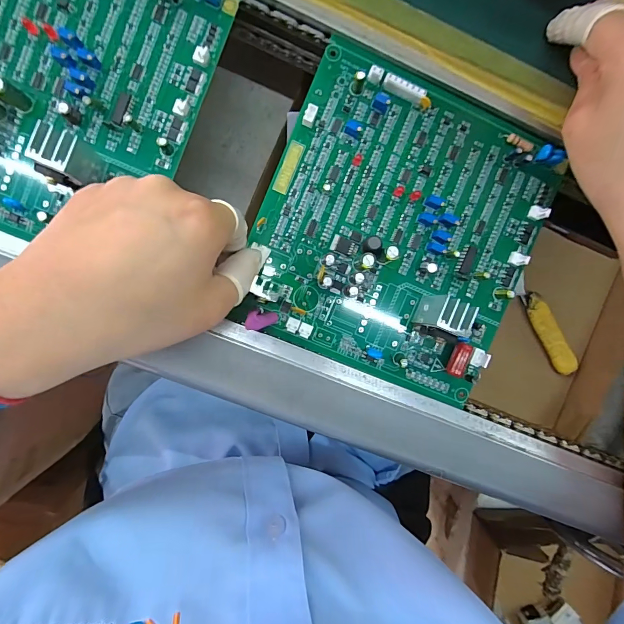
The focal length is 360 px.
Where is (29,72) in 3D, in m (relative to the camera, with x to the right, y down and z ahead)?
(-0.167, -0.142, 0.214)

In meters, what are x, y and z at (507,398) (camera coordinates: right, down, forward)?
(0.198, 0.088, 0.366)

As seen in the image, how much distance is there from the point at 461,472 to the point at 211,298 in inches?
7.75

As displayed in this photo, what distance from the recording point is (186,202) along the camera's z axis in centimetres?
15.2

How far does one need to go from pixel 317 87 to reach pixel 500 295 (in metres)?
0.181

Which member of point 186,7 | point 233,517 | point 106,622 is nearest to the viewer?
point 106,622

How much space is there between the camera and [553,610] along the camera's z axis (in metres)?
0.531

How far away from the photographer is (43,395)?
0.591m

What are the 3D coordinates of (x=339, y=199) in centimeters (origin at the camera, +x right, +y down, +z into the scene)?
(1.8, -7.3, 23.3)

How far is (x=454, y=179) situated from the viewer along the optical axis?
239mm

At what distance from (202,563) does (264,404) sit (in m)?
0.086

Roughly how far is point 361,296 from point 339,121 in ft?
0.369

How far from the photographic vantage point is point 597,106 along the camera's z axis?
0.632ft

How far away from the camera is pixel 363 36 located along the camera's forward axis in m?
0.228

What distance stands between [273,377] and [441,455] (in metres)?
0.123

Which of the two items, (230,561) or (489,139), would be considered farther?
(489,139)

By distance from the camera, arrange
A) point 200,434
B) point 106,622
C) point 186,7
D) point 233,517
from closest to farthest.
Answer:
point 106,622, point 233,517, point 186,7, point 200,434

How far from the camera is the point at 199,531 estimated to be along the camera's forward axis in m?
0.189

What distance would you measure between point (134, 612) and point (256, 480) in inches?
3.22

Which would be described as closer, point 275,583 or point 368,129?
point 275,583

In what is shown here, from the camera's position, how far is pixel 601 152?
195 mm

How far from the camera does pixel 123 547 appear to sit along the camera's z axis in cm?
17.2

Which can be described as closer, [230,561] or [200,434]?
[230,561]
